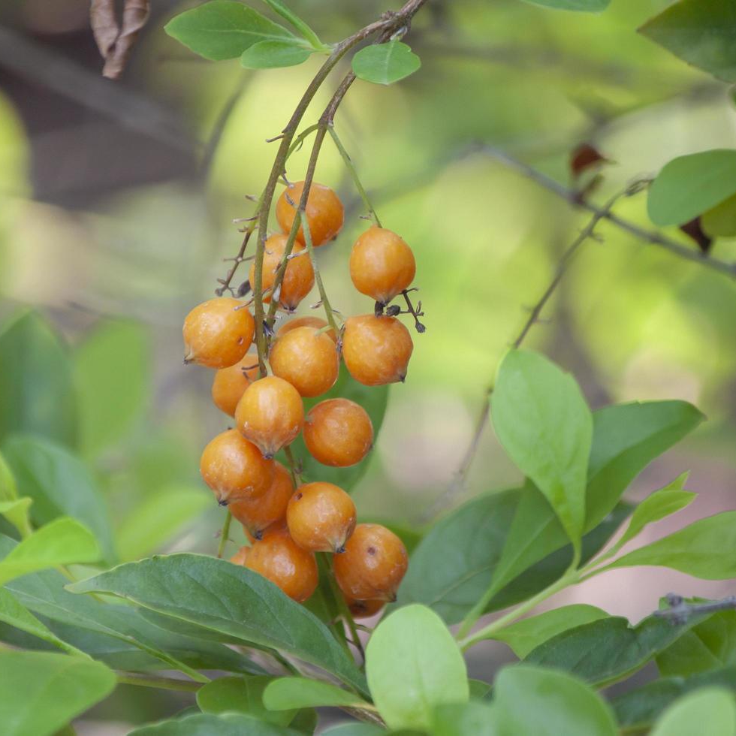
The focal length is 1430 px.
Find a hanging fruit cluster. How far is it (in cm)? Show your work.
Position in the image: (282, 411)
Edges: (302, 182), (302, 599)
Span in pixels = 599 − 182 = 417 px
Real span ≈ 5.9 cm
Distance = focal length × real span / span in pixels = 1430 × 5.9 / 417 = 20.2 cm
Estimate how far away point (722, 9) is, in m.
0.209
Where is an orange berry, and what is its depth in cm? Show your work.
Position in the image: (270, 414)
Edges: (266, 457), (275, 375)
Span in pixels = √((275 − 266)² + (457 − 375)²) = 82 px
Real span ≈ 1.1 cm
Distance = focal length × real span / span in pixels = 1430 × 1.1 / 82 = 19.2 cm
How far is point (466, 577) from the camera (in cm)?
23.8
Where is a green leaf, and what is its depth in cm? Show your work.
Position in the image: (227, 606)
Edges: (73, 583), (362, 677)
Span in pixels = √((362 − 73)² + (677 − 583)²) = 304 px
Real span ≈ 4.1 cm
Distance = focal length × real span / span in pixels = 1430 × 4.1 / 304 = 19.3 cm
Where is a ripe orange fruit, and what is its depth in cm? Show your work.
Position in the image: (371, 564)
Edges: (355, 599), (386, 529)
Span in pixels = √((386 − 355)² + (599 − 529)²) = 77 px
Real span ≈ 1.1 cm
Distance = focal length × real span / span in pixels = 1430 × 1.1 / 77 = 20.4 cm
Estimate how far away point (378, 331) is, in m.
0.198
